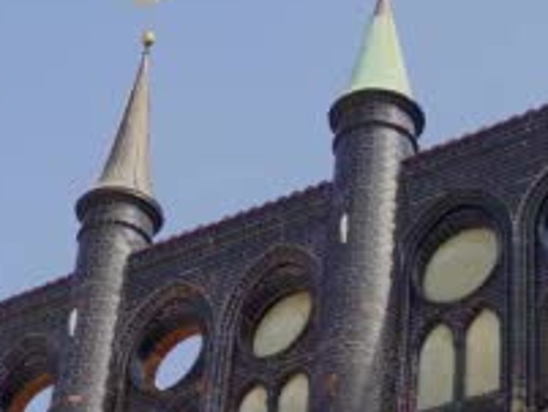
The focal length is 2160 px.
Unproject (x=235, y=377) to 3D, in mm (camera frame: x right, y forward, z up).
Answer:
(-564, 31946, -2539)

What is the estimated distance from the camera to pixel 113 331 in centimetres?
3382

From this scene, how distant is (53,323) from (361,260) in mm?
6606

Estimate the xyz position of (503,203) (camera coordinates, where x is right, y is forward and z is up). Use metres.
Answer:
(3.24, 30.50, 0.04)

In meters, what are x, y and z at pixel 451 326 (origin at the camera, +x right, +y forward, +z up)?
(2.46, 29.96, -1.67)

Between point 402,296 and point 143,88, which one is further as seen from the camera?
point 143,88

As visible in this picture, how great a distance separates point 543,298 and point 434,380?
189 centimetres

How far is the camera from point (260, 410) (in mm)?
31373

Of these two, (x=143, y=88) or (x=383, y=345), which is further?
(x=143, y=88)

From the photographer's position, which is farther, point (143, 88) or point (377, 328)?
point (143, 88)

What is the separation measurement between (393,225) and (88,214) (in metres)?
6.27

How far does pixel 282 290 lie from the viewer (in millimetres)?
32680

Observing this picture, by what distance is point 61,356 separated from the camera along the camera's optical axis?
111 ft

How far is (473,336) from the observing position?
2969 centimetres

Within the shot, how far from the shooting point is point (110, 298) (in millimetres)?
34211

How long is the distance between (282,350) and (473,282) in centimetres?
320

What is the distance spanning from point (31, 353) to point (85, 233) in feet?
7.01

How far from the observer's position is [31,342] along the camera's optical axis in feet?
115

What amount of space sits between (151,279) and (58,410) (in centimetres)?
267

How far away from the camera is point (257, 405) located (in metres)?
31.5

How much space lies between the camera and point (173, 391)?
1290 inches
